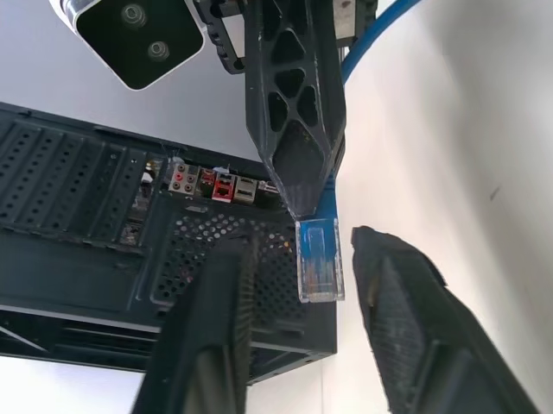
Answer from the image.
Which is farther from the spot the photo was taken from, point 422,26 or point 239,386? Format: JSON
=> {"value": "point 422,26"}
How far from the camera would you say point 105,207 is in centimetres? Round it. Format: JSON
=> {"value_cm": 30}
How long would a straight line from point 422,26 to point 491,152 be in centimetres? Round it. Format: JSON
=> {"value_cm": 15}
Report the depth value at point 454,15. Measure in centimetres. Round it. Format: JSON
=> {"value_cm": 23}
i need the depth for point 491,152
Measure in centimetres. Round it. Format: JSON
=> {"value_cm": 17}
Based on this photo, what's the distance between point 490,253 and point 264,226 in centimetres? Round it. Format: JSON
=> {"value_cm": 21}
